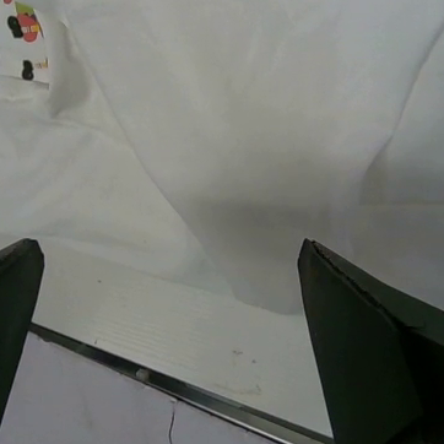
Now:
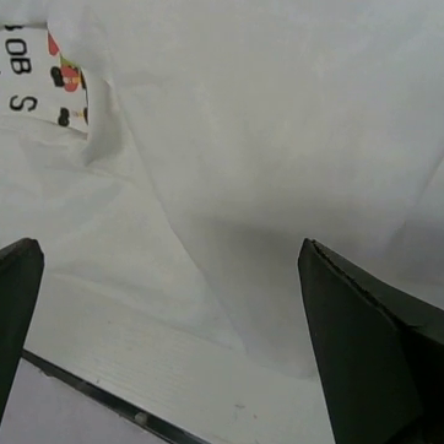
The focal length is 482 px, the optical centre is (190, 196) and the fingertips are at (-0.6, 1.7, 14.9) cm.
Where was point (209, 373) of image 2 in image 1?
[204, 322]
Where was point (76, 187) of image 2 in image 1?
[48, 142]
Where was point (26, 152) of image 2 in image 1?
out of view
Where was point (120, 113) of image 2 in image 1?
[81, 55]
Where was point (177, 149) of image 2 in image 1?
[143, 87]
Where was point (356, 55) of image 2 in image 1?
out of view
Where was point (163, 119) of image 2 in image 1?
[125, 56]
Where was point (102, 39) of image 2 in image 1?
out of view
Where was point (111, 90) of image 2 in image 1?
[67, 31]
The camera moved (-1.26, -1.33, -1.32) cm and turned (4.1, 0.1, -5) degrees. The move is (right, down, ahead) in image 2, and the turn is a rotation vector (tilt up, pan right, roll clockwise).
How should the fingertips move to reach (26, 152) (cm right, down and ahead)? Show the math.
Same point in image 1: out of view, so can't triangulate
Estimated depth ≈ 32.8 cm
Right of the camera = (x - centre x) × depth / focal length = (26 - 190) × 32.8 / 482 = -11.2 cm
Down from the camera = (y - centre y) × depth / focal length = (152 - 196) × 32.8 / 482 = -3.0 cm
From the fingertips = (right, down, depth) - fingertips = (-11.2, -3.0, 32.8) - (-0.6, 1.7, 14.9) = (-10.6, -4.7, 17.9) cm
Would the fingertips close on that exact spot? no
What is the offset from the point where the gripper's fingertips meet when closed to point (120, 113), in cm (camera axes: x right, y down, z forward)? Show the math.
Same point in image 1: (81, 55)
Lens distortion: small
Without the rotation = (81, 55) rotated by (-4.1, -0.1, 5) degrees = (93, 83)
Disparity in y = 83 - 113 = -30 px
Pixels from centre = 83 - 196 = -113 px
Depth = (focal length × move down - pixels from centre × move ahead) / disparity = (482 × (-1.33) - (-113) × (-1.32)) / (-30) = (-641.06 - 149.16) / (-30) = -790.22 / (-30) = 26.3 cm
Right of the camera = (x - centre x) × depth / focal length = (120 - 190) × 26.3 / 482 = -3.8 cm
Down from the camera = (y - centre y) × depth / focal length = (113 - 196) × 26.3 / 482 = -4.5 cm
From the fingertips = (right, down, depth) - fingertips = (-3.8, -4.5, 26.3) - (-0.6, 1.7, 14.9) = (-3.2, -6.2, 11.4) cm
Would the fingertips close on that exact spot? no
